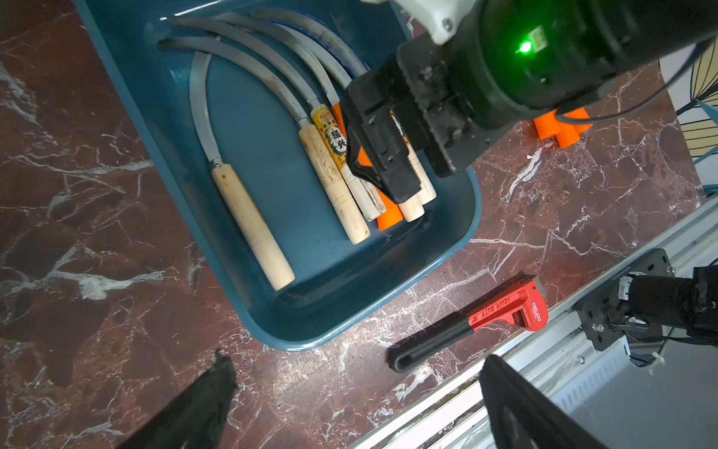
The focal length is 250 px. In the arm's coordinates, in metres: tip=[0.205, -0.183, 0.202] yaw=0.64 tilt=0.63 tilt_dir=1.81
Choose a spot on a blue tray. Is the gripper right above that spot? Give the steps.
Blue tray: pixel (310, 338)
Where the gripper would land: (311, 293)
Error right in the image ~ -0.006 m
Error up in the image ~ -0.025 m
Image right, in the arm's axes = (cos(yaw), sin(yaw)) = (cos(0.64), sin(0.64)) = (0.802, 0.597)
Image up, in the arm's axes = (-sin(yaw), cos(yaw)) = (-0.597, 0.802)
Move = error right * image right + error up * image up = -0.006 * (0.802, 0.597) + (-0.025) * (-0.597, 0.802) = (0.010, -0.024) m
Goal = tip + move = (0.205, -0.183) + (0.010, -0.024) = (0.215, -0.207) m
Distance to move = sqrt(0.010**2 + (-0.024)**2) = 0.026 m
Lined up (within 0.02 m)? 0.026 >= 0.02, so no
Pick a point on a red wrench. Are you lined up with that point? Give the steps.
Red wrench: pixel (505, 310)
Where the gripper would land: (311, 293)
Error right in the image ~ 0.240 m
Error up in the image ~ -0.029 m
Image right, in the arm's axes = (cos(yaw), sin(yaw)) = (cos(0.64), sin(0.64)) = (0.802, 0.597)
Image up, in the arm's axes = (-sin(yaw), cos(yaw)) = (-0.597, 0.802)
Move = error right * image right + error up * image up = 0.240 * (0.802, 0.597) + (-0.029) * (-0.597, 0.802) = (0.210, 0.120) m
Goal = tip + move = (0.205, -0.183) + (0.210, 0.120) = (0.415, -0.063) m
Distance to move = sqrt(0.210**2 + 0.120**2) = 0.242 m
Lined up (within 0.02 m)? 0.242 >= 0.02, so no
